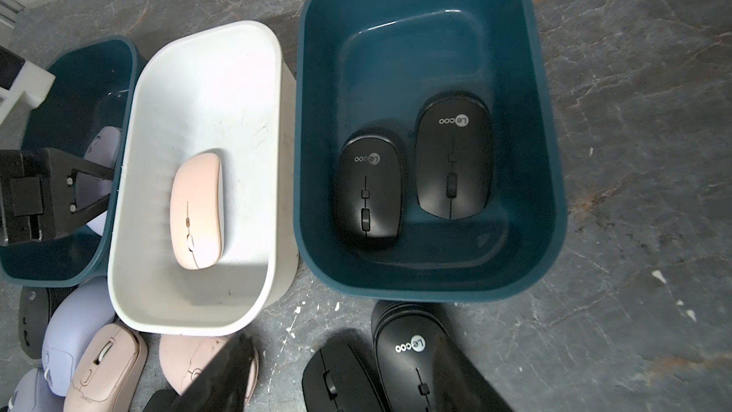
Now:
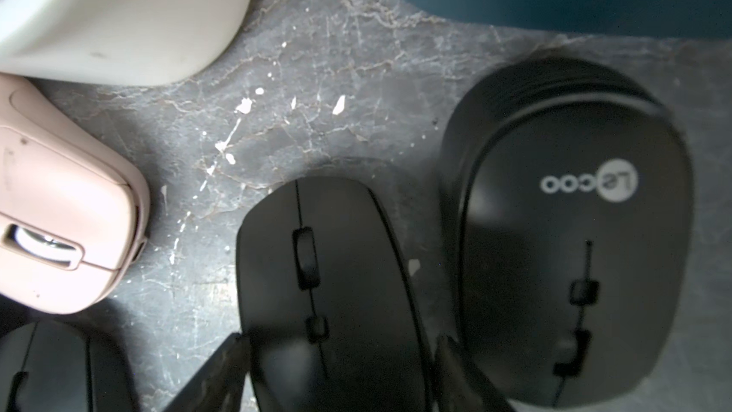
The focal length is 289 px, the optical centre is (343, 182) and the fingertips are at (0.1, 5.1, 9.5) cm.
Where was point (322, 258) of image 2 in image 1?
[336, 382]
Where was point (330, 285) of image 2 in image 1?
[341, 394]
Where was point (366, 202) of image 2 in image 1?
[350, 353]
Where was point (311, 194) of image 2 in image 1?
[328, 352]
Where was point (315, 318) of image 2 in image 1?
[339, 411]
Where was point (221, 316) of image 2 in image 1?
out of view
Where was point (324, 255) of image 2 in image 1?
[336, 381]
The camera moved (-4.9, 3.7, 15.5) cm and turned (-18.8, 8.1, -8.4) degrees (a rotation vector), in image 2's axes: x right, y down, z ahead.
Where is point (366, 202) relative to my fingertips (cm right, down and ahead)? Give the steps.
In image 1: (350, 353)
Lens distortion: small
With the camera's turn undone = (350, 353) rotated by (18.8, -8.1, 8.4) degrees = (295, 240)
Parallax in x = 295 - 366 = -71 px
Pixels from centre = 295 - 343 = -48 px
Depth = (focal length * move right - pixels from centre * move ahead) / parallax = (289 * (-4.9) - (-48) * 15.5) / (-71) = (-1416.1 - (-744)) / (-71) = -672.1 / (-71) = 9.5 cm
Right of the camera = (x - centre x) * depth / focal length = (366 - 343) * 9.5 / 289 = 0.8 cm
Down from the camera = (y - centre y) * depth / focal length = (202 - 182) * 9.5 / 289 = 0.7 cm
Offset = (right, down, depth) - fingertips = (0.8, 0.7, 9.5) - (0.1, 5.1, 9.5) = (0.7, -4.4, 0.0) cm
If I closed now, would that point be between the fingertips? no
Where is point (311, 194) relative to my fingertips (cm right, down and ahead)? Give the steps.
In image 1: (328, 352)
Lens distortion: small, but non-square pixels can throw off triangulation
Depth ≈ 9.6 cm
Right of the camera = (x - centre x) * depth / focal length = (311 - 343) * 9.6 / 289 = -1.1 cm
Down from the camera = (y - centre y) * depth / focal length = (194 - 182) * 9.6 / 289 = 0.4 cm
Offset = (right, down, depth) - fingertips = (-1.1, 0.4, 9.6) - (0.1, 5.1, 9.5) = (-1.2, -4.7, 0.1) cm
If I closed now, would that point be between the fingertips? no
